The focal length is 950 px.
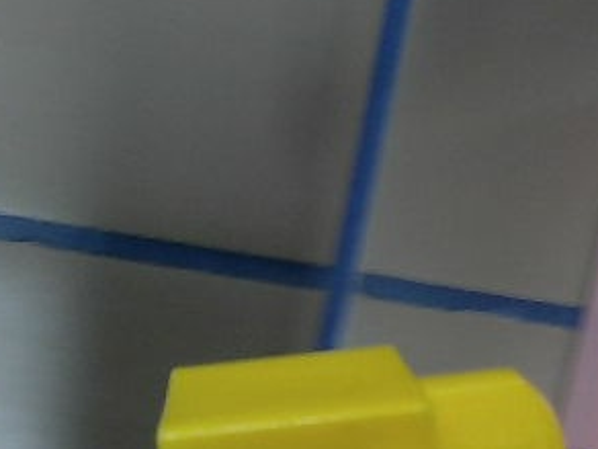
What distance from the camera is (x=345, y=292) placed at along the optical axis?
1.264 ft

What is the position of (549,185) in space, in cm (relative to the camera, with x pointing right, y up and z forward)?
(10.3, 1.6, 39.0)

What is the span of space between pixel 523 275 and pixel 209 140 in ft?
0.46

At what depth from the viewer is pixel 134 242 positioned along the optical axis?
37.1cm

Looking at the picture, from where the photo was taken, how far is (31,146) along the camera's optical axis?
1.183 feet

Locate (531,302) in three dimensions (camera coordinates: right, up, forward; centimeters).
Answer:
(9.6, -3.2, 39.7)

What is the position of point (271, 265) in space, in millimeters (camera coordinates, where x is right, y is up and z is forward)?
(-11, -16, 380)

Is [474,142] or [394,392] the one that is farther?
[474,142]

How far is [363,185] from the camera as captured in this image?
38.0 cm

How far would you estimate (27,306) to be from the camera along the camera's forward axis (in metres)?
0.37

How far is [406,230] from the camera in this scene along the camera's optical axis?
0.39m

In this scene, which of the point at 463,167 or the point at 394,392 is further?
the point at 463,167

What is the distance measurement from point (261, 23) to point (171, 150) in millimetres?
61

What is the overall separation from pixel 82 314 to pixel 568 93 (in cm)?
21.4

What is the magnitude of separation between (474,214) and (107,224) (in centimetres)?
14.7

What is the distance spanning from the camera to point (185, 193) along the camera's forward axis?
371 mm

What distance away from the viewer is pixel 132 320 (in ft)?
1.23

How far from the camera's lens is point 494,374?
0.15m

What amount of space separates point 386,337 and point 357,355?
0.24 metres

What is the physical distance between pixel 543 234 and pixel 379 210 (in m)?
0.07
